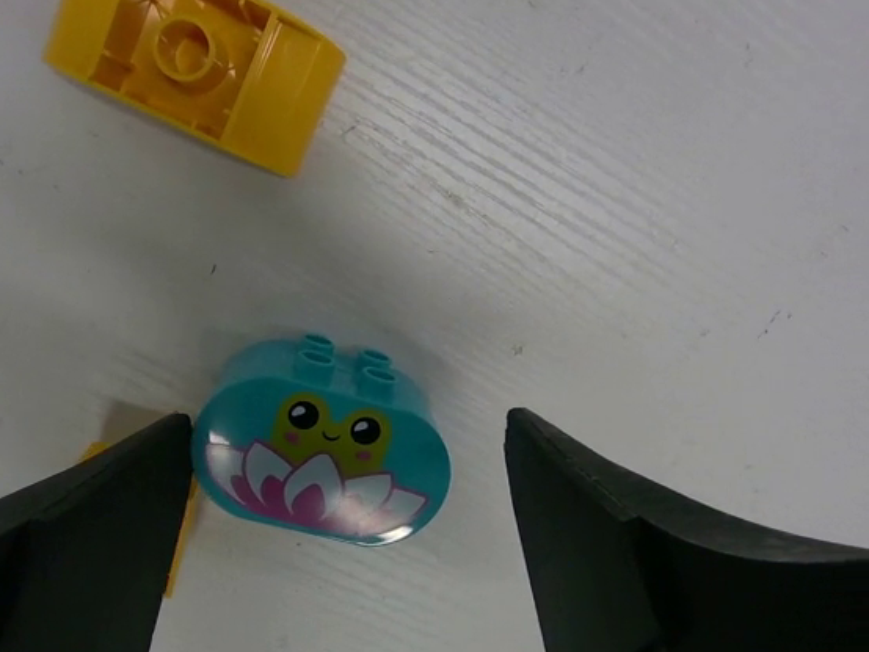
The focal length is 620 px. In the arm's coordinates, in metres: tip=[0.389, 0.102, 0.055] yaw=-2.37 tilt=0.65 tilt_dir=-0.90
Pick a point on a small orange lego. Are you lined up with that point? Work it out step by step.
Small orange lego: pixel (170, 39)
Where the gripper would land if lowered straight down: (348, 426)
Error right in the image ≈ -0.037 m
Error up in the image ≈ 0.087 m
Image right, in the arm's axes = (cos(yaw), sin(yaw)) = (cos(-2.37), sin(-2.37)) = (-0.717, -0.697)
Image up, in the arm's axes = (-sin(yaw), cos(yaw)) = (0.697, -0.717)
Move = error right × image right + error up × image up = -0.037 × (-0.717, -0.697) + 0.087 × (0.697, -0.717) = (0.087, -0.037) m
New position = tip + move = (0.389, 0.102) + (0.087, -0.037) = (0.476, 0.065) m
Distance to move = √(0.087² + (-0.037)²) = 0.095 m
Lined up (within 0.02 m)? 0.095 ≥ 0.02, so no
